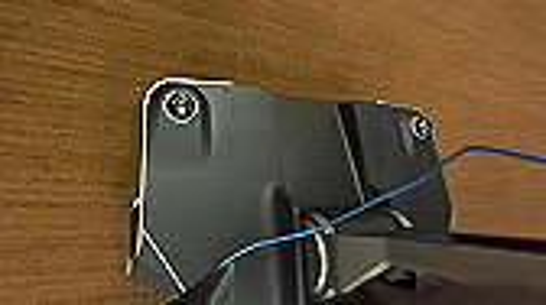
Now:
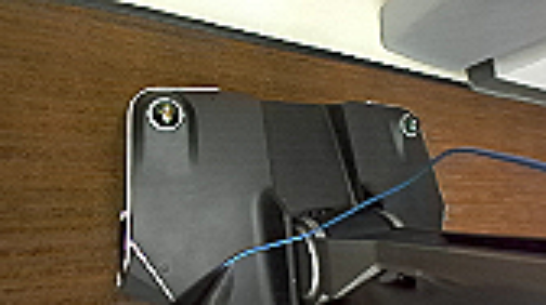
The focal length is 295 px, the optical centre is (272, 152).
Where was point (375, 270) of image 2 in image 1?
[383, 267]
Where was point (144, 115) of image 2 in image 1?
[160, 106]
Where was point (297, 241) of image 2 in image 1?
[306, 236]
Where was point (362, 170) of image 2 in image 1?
[371, 169]
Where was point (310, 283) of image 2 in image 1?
[317, 280]
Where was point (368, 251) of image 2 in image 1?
[378, 248]
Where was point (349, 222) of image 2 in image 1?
[358, 219]
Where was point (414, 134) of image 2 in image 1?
[424, 137]
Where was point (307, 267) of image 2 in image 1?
[314, 262]
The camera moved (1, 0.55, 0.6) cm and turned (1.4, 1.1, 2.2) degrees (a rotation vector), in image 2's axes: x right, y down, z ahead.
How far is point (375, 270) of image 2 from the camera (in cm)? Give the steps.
In image 1: (383, 267)
Lens distortion: small
With the camera's turn undone = (383, 267) rotated by (-1.4, -1.1, -2.2) degrees = (382, 270)
Shift in x = 382 − 375 = 7 px, too small to triangulate
Depth by eye ≈ 34.9 cm
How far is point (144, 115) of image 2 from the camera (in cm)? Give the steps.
In image 1: (160, 106)
Lens distortion: small
With the camera's turn undone = (160, 106) rotated by (-1.4, -1.1, -2.2) degrees = (152, 117)
Shift in x = 152 − 144 = 8 px, too small to triangulate
Depth by eye ≈ 46.0 cm
